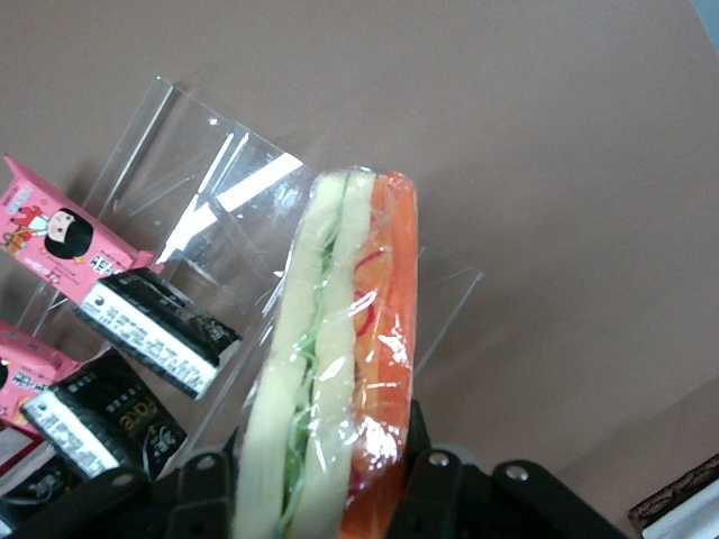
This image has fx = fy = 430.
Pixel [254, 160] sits 34.3 cm from the camera.
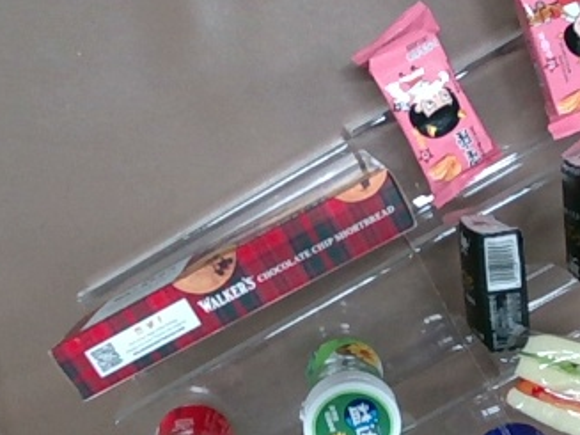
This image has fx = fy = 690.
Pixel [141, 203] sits 53.1 cm from the camera.
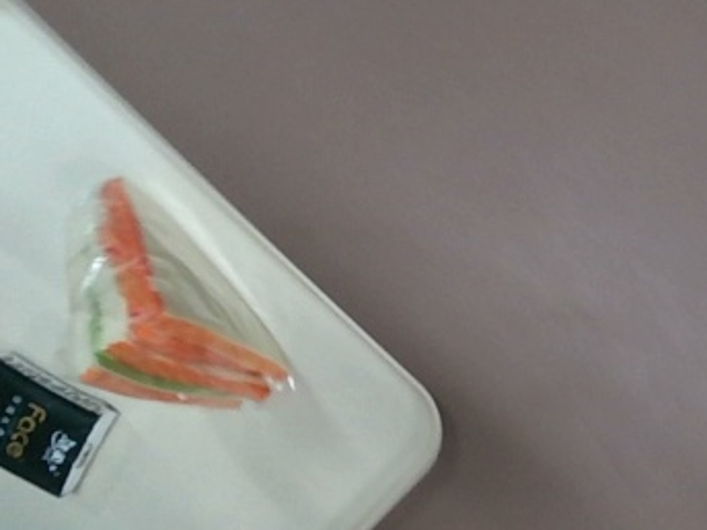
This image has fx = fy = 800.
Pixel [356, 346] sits 45.5 cm from the camera.
